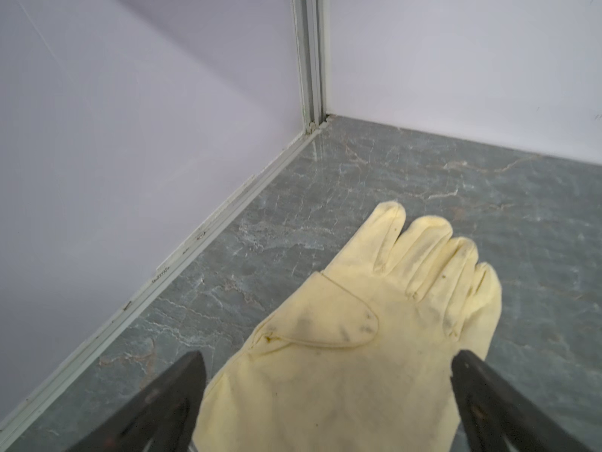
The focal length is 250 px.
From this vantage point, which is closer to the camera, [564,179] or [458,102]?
[564,179]

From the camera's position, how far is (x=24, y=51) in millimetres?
182

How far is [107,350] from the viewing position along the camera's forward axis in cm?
21.4

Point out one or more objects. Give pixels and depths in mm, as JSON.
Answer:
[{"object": "cream glove", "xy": [408, 281], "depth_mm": 207}]

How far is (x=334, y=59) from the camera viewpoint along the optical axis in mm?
422

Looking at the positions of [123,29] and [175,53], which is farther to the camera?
[175,53]

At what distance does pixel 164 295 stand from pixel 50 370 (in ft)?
0.337

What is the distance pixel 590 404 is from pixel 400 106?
39.3 cm

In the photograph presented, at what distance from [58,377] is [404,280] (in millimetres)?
273

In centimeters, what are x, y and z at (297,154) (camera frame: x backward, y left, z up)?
(-37.4, 0.3, 9.8)

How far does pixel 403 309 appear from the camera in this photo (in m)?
0.194

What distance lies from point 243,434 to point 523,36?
0.471 m

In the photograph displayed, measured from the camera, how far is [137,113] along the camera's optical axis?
0.249 m

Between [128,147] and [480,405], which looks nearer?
[480,405]

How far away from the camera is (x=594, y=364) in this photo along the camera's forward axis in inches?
6.20

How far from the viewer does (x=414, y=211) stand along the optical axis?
0.271 meters

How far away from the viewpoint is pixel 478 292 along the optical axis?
0.190 meters

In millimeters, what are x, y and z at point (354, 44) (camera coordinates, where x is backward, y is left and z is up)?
(-392, -87, 269)
